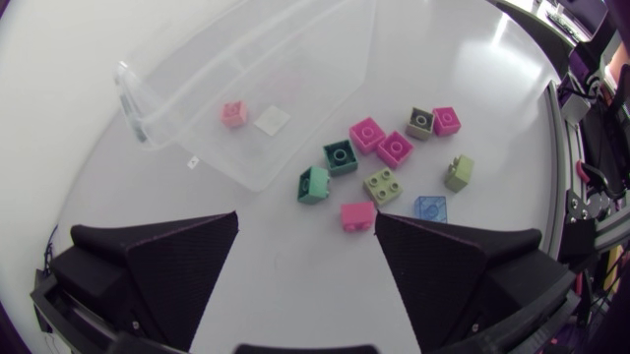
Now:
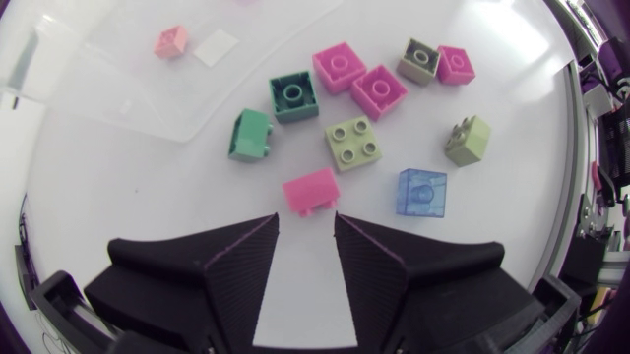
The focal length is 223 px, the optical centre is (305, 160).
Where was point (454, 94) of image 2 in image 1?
[447, 142]
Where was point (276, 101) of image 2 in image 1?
[329, 161]
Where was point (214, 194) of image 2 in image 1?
[286, 227]
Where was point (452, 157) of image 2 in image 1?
[449, 187]
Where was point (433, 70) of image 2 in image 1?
[430, 128]
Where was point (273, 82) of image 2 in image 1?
[325, 148]
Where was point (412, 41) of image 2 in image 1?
[414, 109]
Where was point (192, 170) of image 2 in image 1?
[266, 212]
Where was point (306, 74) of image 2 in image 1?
[347, 141]
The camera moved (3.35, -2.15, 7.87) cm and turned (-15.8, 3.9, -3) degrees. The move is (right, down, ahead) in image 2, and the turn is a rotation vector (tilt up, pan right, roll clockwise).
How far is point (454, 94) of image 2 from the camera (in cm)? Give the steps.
Same point in image 1: (447, 142)
Lens distortion: too large to triangulate
Depth: about 16.7 cm
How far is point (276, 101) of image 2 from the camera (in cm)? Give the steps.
Same point in image 1: (329, 161)
Lens distortion: small
With the camera's turn undone = (329, 161) rotated by (15.8, -3.9, 3) degrees = (316, 99)
Parallax in x = 316 - 276 = 40 px
Pixels from centre = 316 - 305 = 11 px
Depth = (focal length * move right - pixels from centre * move ahead) / parallax = (223 * 3.35 - 11 * 7.87) / 40 = (747.05 - 86.57) / 40 = 660.48 / 40 = 16.5 cm
